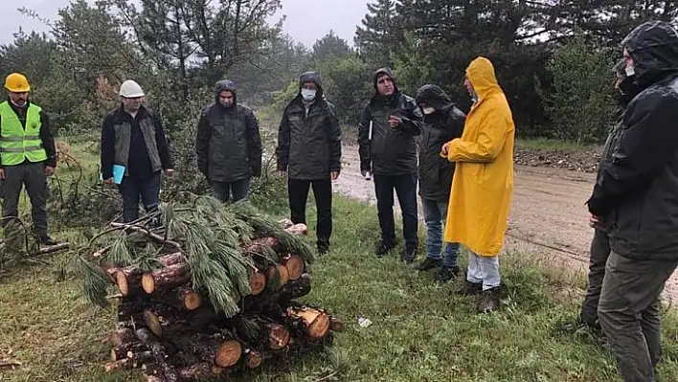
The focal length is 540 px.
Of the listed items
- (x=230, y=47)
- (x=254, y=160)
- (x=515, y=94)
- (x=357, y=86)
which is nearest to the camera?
(x=254, y=160)

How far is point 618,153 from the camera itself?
2615mm

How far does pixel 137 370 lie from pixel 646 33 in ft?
11.2

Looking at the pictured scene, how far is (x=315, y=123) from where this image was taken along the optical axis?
534cm

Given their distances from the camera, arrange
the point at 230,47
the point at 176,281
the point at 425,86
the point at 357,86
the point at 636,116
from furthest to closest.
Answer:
the point at 357,86, the point at 230,47, the point at 425,86, the point at 176,281, the point at 636,116

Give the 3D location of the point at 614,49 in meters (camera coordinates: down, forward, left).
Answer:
(-4.09, 15.47, -7.94)

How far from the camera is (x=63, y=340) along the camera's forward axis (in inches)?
153

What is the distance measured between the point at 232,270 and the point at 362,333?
3.95 ft

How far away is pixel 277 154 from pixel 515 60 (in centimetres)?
1308

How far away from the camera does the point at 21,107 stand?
5.72 meters

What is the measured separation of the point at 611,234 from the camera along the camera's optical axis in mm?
2789

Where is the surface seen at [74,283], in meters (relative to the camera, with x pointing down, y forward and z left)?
(0.82, 4.73, 2.33)

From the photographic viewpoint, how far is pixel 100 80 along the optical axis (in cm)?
1178

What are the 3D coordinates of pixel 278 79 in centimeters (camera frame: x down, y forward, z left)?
(-329, 1588, 180)

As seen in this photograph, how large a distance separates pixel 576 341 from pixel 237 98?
12.8 feet

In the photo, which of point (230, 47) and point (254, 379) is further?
point (230, 47)

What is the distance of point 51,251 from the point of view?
5.81m

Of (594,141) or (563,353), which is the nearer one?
(563,353)

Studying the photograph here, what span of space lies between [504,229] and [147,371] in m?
2.66

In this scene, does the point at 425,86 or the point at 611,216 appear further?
the point at 425,86

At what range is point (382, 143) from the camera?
5.25 meters

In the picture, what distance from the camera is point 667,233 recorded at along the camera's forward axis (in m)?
2.53

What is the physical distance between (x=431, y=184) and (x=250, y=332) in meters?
2.20
